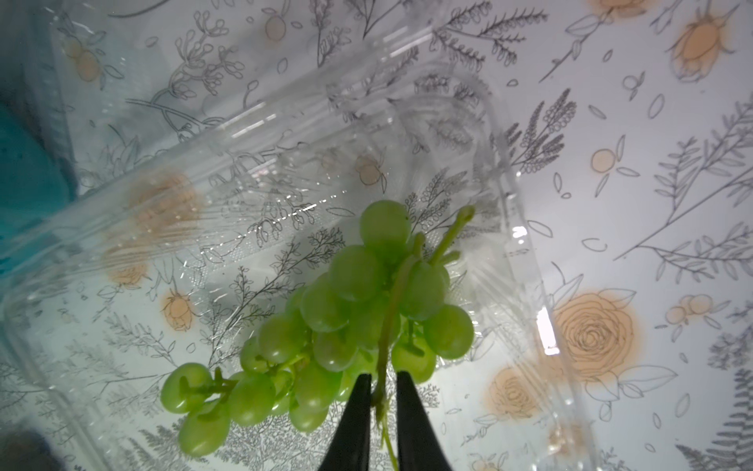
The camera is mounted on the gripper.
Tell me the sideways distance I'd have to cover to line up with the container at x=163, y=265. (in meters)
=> left 0.118 m
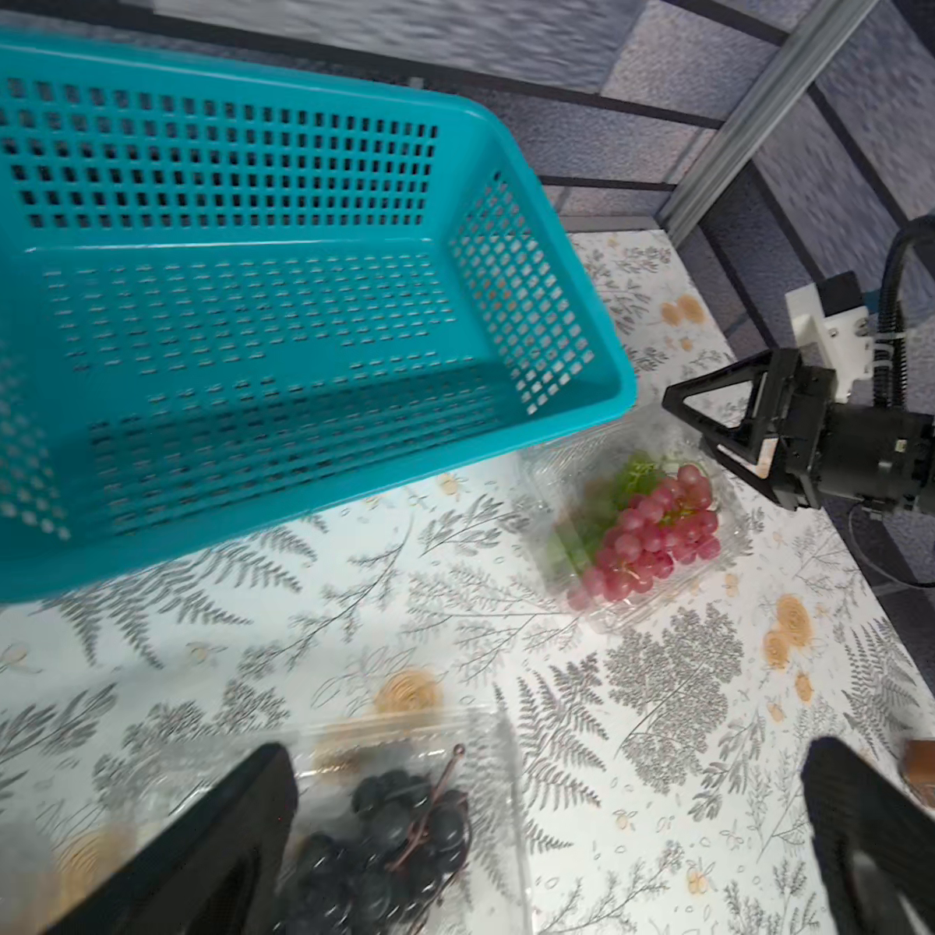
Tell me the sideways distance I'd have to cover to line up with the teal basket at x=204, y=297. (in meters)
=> left 0.226 m
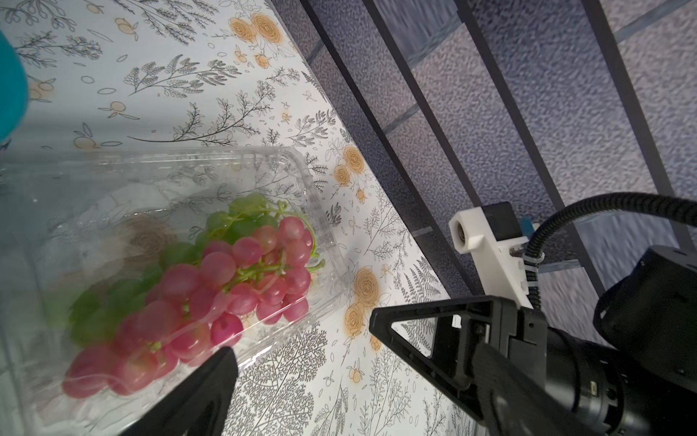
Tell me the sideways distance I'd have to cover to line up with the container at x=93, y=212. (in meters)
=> left 0.171 m
